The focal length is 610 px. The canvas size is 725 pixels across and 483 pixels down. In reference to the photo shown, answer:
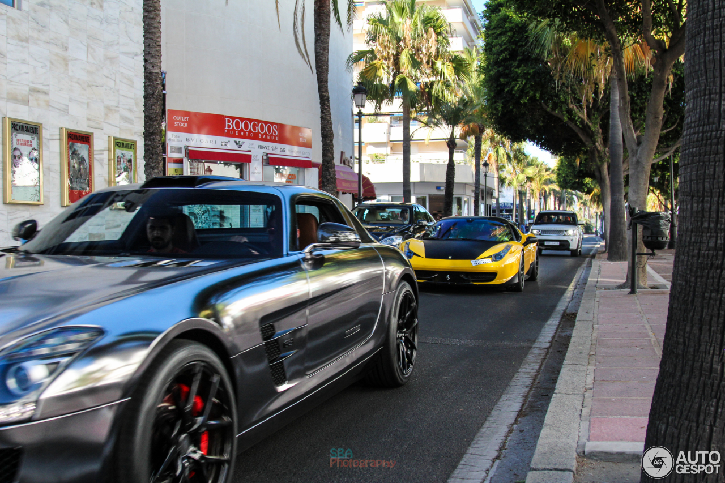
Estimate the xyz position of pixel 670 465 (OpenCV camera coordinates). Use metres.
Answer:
(1.18, 0.85, 2.32)

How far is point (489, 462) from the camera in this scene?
11.2 ft

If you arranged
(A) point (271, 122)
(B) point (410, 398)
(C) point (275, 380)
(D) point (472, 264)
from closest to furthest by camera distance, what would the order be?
(C) point (275, 380) < (B) point (410, 398) < (D) point (472, 264) < (A) point (271, 122)

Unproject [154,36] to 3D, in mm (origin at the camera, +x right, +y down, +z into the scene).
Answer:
(-3852, -3794, 11266)

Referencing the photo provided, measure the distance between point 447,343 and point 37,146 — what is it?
977 centimetres

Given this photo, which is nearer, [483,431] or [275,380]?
[275,380]

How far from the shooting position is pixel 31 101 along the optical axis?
1208 cm

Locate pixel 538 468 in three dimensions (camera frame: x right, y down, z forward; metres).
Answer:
(0.90, 1.16, 3.11)

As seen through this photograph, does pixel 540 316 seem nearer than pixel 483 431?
No

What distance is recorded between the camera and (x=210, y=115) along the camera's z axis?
65.9 feet

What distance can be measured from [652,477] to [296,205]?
238cm

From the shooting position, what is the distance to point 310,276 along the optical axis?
3.36 meters

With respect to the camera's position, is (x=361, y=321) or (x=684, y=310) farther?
(x=361, y=321)

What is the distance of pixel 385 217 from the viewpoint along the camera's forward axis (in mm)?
15391

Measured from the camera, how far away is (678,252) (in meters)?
2.49

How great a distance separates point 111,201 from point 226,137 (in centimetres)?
1731

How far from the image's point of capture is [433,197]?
175ft

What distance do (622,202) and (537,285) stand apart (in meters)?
6.55

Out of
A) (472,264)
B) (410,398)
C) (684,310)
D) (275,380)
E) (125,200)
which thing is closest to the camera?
(684,310)

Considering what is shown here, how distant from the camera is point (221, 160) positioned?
67.2 feet

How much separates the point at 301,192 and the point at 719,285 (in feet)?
7.96

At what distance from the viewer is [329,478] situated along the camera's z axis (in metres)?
3.16

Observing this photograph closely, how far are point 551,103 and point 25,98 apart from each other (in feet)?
61.3
